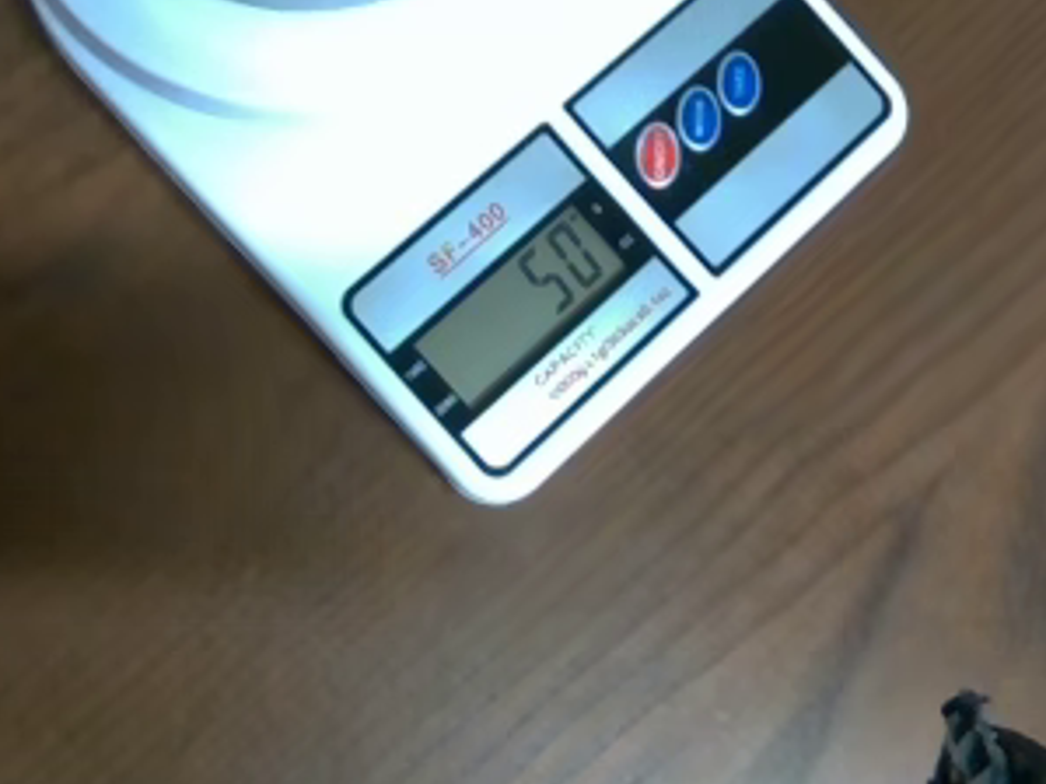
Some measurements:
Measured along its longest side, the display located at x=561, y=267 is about 0.051 m.
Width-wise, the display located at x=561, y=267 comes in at 0.020 m.
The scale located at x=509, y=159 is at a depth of 0.269 m.
